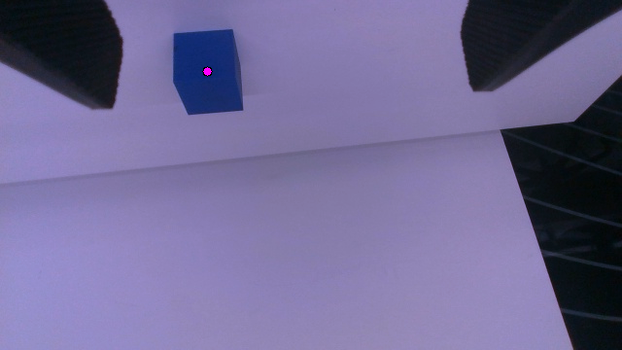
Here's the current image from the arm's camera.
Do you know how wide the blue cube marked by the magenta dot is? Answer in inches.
2.1
